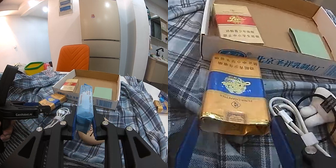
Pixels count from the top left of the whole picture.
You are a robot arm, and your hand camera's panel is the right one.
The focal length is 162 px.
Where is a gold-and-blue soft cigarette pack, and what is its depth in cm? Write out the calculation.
Pixel: (234, 93)
Edges: (204, 91), (266, 100)
Size in the image = √((266 − 204)² + (100 − 91)²) = 63 px
Physical size ≈ 5.2 cm
Distance from the camera = focal length × physical size / size in the image = 162 × 5.2 / 63 = 13.4 cm
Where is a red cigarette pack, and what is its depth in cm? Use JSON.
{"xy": [237, 24], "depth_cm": 20.7}
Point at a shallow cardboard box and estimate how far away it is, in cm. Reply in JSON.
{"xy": [277, 64], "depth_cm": 19.4}
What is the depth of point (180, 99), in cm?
13.5
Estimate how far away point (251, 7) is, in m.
0.287
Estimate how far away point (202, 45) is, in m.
0.169
